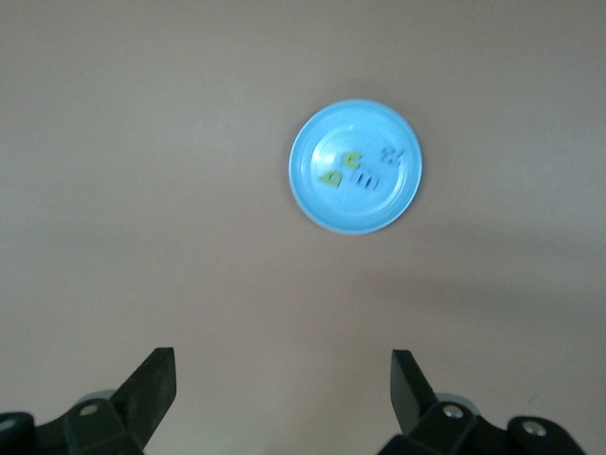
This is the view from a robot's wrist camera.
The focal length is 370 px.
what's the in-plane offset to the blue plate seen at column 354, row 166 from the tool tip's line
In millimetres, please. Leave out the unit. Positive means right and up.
(+85, +127)

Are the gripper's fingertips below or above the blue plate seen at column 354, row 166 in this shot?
below

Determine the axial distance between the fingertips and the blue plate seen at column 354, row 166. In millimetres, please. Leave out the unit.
420

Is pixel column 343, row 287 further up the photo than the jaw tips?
yes

